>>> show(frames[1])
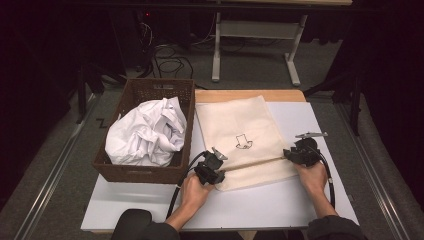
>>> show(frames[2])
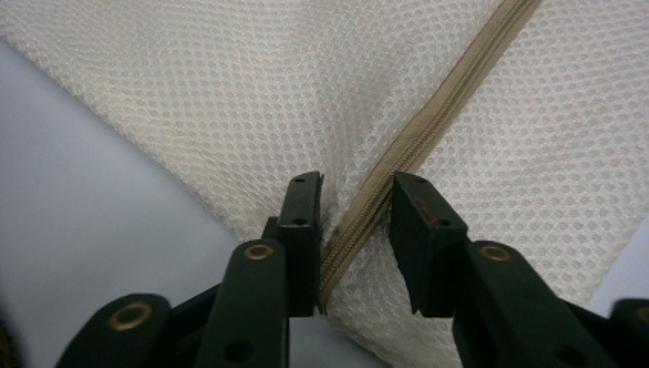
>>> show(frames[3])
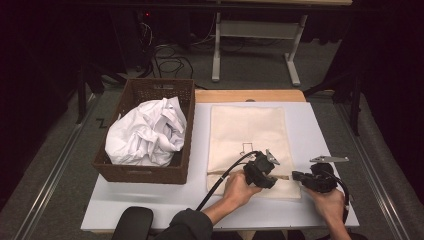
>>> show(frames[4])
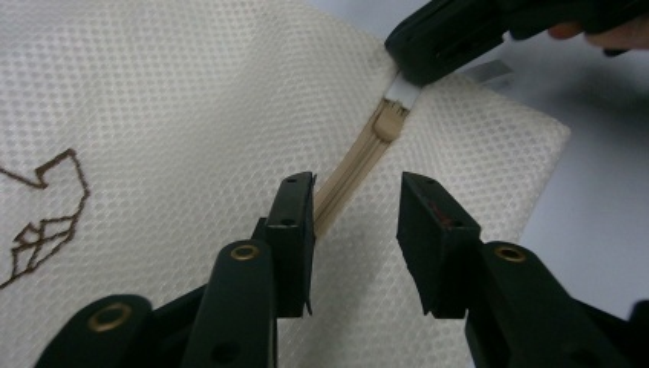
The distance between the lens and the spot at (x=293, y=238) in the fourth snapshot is seven centimetres.
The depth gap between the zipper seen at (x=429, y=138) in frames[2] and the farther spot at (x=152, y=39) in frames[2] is three centimetres.
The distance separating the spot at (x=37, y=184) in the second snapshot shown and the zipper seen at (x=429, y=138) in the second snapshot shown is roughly fourteen centimetres.
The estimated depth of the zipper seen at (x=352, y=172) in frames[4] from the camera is fourteen centimetres.
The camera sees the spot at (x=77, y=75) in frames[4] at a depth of fourteen centimetres.
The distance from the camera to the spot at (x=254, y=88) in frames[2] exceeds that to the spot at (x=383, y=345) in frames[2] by three centimetres.
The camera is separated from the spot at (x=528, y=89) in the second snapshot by eleven centimetres.
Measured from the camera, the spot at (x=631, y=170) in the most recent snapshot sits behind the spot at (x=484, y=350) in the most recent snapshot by eleven centimetres.
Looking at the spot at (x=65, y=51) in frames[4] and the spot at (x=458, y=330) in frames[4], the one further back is the spot at (x=65, y=51) in frames[4].
